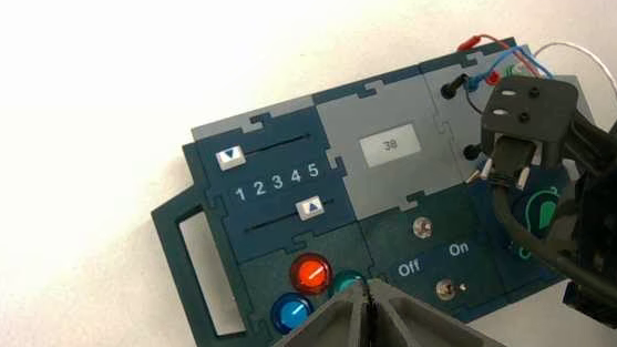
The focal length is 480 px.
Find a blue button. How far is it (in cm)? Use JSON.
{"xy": [291, 310], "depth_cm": 35.5}
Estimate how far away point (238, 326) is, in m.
0.436
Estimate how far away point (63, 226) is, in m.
0.419
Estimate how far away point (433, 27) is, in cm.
51.6
